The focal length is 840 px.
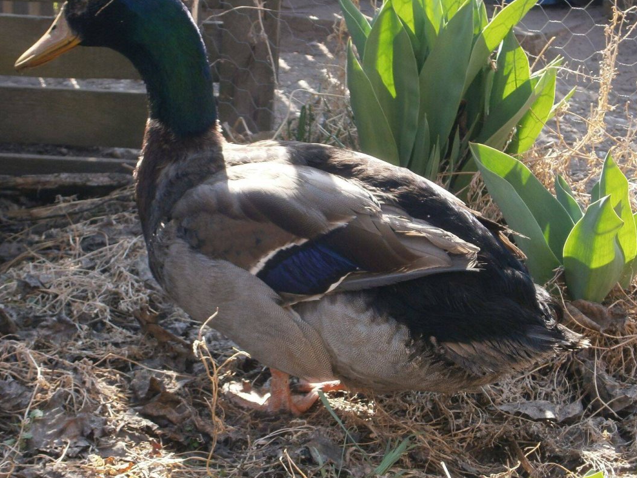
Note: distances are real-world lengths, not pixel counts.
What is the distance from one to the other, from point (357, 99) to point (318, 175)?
77cm

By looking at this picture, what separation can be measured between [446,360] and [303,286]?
1.60ft

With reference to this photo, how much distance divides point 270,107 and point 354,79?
1.24 m

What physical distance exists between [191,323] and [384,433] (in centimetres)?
103

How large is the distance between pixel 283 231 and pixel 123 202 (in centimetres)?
202

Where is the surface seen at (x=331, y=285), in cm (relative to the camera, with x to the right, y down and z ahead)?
(4, 14, 253)

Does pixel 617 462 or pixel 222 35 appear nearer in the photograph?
pixel 617 462

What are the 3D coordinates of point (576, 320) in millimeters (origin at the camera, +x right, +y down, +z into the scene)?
(926, 293, 3058)

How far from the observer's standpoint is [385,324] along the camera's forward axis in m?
2.53

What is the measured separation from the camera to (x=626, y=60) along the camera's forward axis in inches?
263

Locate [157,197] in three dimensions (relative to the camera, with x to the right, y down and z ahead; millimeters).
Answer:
(-556, -143, 2894)

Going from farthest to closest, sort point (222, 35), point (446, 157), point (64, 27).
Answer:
point (222, 35) → point (446, 157) → point (64, 27)

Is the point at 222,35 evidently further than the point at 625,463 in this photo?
Yes

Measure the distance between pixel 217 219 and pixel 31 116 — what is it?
224 centimetres

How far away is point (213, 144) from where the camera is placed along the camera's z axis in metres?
3.03

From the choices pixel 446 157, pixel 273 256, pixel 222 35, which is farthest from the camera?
pixel 222 35

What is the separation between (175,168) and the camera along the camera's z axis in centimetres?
293

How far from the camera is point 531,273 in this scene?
3140mm

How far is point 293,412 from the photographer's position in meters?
2.88

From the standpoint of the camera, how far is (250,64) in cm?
441

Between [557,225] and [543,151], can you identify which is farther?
[543,151]

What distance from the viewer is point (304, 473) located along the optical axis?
8.26 ft

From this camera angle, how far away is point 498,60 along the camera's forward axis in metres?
3.51
